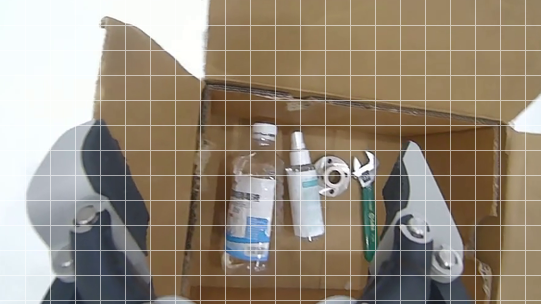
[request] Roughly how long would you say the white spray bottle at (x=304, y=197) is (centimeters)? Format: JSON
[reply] {"result_cm": 13.9}
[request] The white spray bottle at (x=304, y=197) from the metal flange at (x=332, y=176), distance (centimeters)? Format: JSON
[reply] {"result_cm": 6.5}
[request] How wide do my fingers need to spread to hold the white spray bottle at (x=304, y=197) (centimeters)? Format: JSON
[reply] {"result_cm": 4.1}
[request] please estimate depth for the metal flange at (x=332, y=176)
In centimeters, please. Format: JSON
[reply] {"result_cm": 40.9}
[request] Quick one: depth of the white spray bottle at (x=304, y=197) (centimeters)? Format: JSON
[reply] {"result_cm": 36.8}
